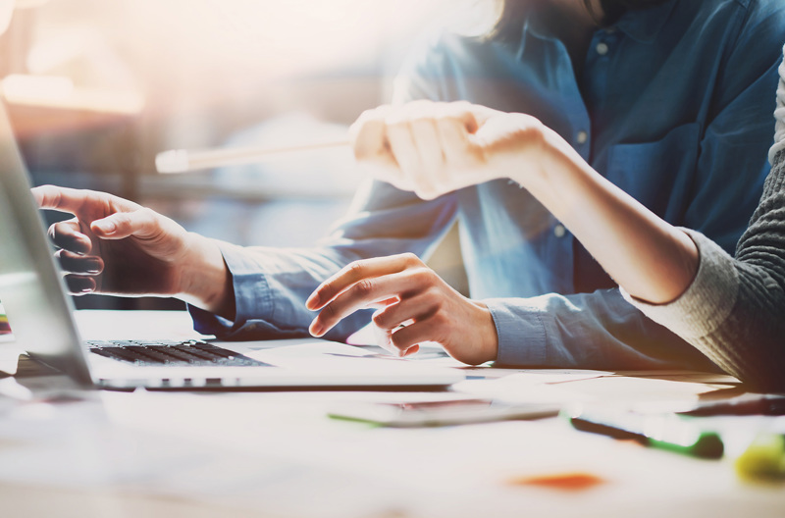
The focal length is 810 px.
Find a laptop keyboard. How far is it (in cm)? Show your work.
Location: (170, 353)
Edge pixels: (87, 345), (268, 363)
Size in the image = √((268 - 87)² + (363 - 345)²) = 182 px
Real size ≈ 12.8 cm
Depth = focal length × real size / size in the image = 810 × 12.8 / 182 = 57.0 cm
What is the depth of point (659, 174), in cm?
85.0
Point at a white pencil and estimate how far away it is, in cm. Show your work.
Location: (228, 155)
Edge pixels: (155, 163), (347, 143)
Size in the image = √((347 - 155)² + (163 - 143)²) = 193 px
Real size ≈ 14.3 cm
Depth = focal length × real size / size in the image = 810 × 14.3 / 193 = 60.0 cm
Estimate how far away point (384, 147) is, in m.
0.57
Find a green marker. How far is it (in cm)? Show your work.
Location: (652, 432)
Edge pixels: (567, 414), (722, 445)
Size in the image = √((722 - 567)² + (445 - 414)²) = 158 px
Real size ≈ 7.6 cm
Depth = focal length × real size / size in the image = 810 × 7.6 / 158 = 39.0 cm
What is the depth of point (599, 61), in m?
0.89
